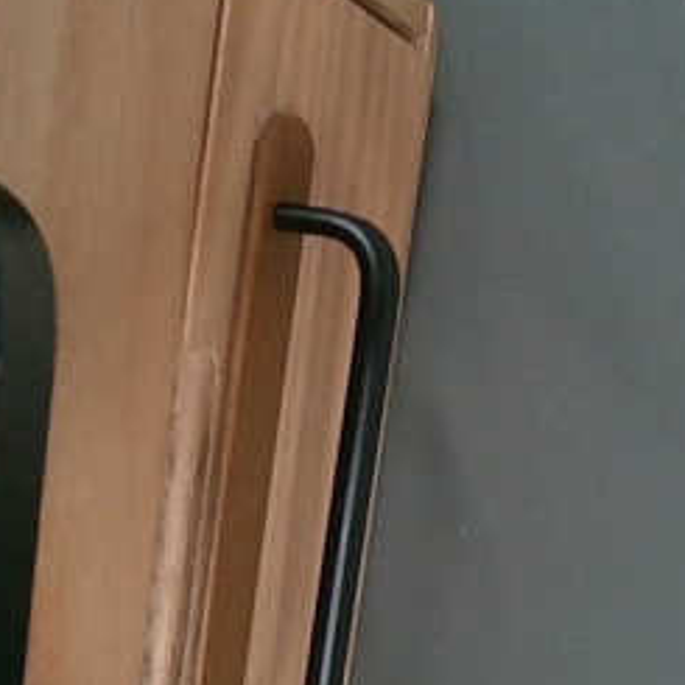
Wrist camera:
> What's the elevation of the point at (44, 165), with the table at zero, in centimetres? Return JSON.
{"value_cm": 23.2}
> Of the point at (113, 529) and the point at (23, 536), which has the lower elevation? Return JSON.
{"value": "point at (113, 529)"}
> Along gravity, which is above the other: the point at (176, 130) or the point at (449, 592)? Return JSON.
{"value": "point at (176, 130)"}
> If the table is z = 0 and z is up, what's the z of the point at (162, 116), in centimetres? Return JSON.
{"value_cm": 19.1}
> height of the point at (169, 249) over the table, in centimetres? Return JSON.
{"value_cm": 18.2}
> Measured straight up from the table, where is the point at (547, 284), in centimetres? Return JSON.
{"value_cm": 0.0}
